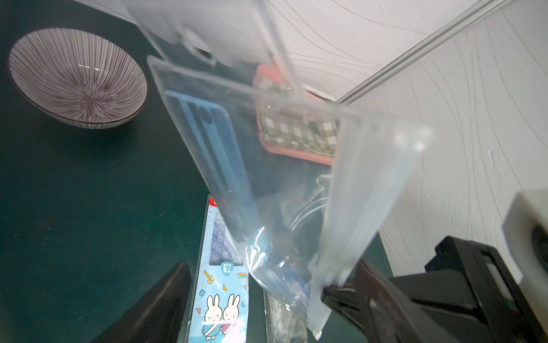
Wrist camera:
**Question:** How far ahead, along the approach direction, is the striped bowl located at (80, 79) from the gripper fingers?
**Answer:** 195 millimeters.

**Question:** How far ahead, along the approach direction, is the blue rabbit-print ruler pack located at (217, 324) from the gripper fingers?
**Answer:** 77 millimeters.

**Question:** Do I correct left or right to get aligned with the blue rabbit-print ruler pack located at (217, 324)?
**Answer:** Looks like left.

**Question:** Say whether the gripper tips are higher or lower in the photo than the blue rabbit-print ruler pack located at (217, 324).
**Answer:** In the photo, the gripper tips appear higher than the blue rabbit-print ruler pack located at (217, 324).

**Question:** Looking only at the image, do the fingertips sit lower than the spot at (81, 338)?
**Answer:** No.

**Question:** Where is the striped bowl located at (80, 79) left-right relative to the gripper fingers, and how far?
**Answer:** Roughly 235 millimeters left.

